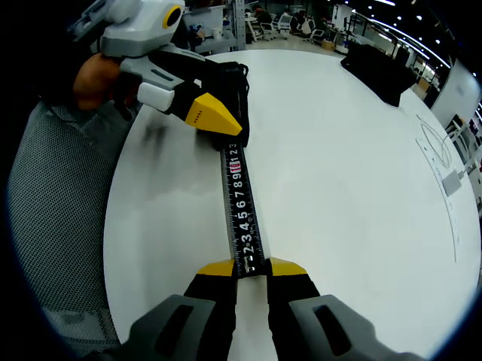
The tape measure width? About 2.4 centimetres.
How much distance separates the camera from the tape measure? About 12.4 centimetres.
